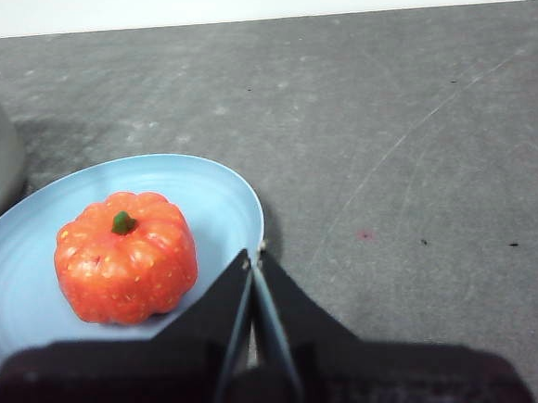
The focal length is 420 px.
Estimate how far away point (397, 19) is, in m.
0.645
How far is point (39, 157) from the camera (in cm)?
43.0
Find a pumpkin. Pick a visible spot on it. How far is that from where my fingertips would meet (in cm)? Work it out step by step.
Where the fingertips would meet: at (252, 260), depth ≈ 13.4 cm
Pumpkin: at (126, 257), depth ≈ 22.2 cm
Forward = object depth - fingertip depth = 22.2 - 13.4 = 8.8 cm
Right of the fingertips ≈ -6.7 cm
Down from the fingertips ≈ 1.5 cm
Straight-line distance = √(forward² + right² + down²) = √(8.8² + (-6.7)² + 1.5²) = 11.2 cm
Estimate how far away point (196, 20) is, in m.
0.771
